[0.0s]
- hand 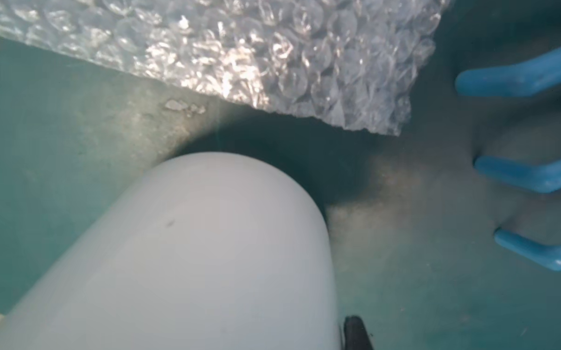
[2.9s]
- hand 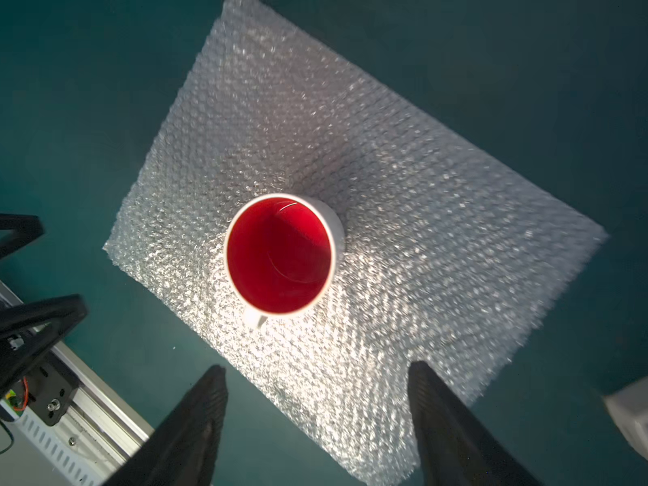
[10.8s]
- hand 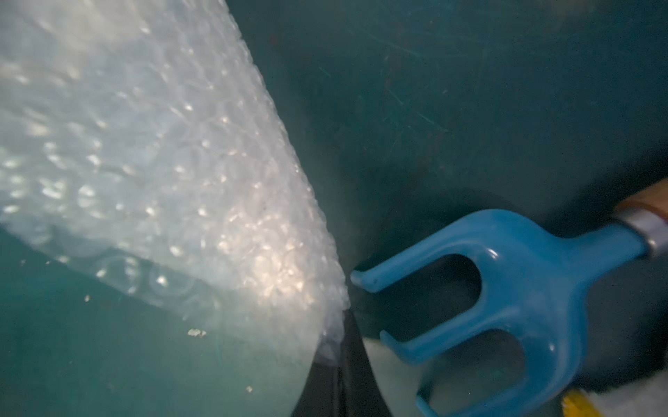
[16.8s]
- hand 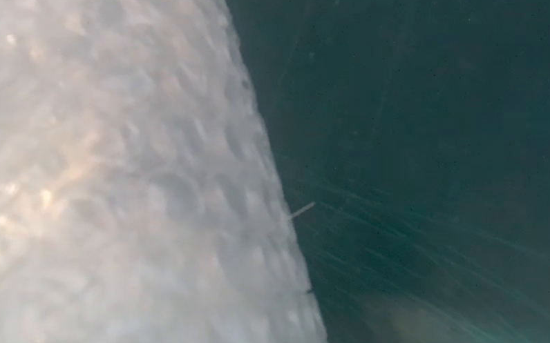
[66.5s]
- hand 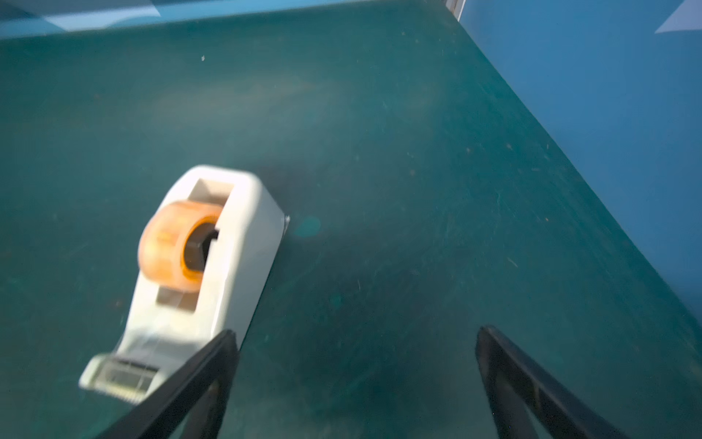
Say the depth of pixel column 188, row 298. About 127 mm
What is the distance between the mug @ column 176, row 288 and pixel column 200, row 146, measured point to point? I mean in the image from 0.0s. About 68 mm
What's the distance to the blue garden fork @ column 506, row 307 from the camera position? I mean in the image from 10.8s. About 100 mm
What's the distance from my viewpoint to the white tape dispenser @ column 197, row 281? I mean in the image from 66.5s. About 126 mm
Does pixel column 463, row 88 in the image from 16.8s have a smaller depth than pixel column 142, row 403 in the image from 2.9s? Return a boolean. True
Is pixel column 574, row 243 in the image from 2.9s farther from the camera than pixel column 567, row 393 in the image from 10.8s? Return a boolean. True
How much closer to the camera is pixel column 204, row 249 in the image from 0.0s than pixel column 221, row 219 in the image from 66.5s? 62 mm
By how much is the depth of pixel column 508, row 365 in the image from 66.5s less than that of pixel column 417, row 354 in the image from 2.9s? 187 mm
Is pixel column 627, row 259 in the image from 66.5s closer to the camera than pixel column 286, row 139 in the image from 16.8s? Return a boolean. False
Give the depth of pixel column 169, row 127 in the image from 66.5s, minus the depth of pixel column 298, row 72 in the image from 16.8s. 126 mm
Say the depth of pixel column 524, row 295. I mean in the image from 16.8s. About 118 mm
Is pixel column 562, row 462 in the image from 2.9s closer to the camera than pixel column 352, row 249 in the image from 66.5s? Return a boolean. False
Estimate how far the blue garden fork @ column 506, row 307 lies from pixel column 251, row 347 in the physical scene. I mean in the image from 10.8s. About 130 mm
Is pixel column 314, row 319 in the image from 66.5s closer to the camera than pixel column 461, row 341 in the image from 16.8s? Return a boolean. False
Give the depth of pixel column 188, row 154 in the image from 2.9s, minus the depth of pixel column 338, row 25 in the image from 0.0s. 181 mm
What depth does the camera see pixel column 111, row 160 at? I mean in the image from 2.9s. About 294 mm
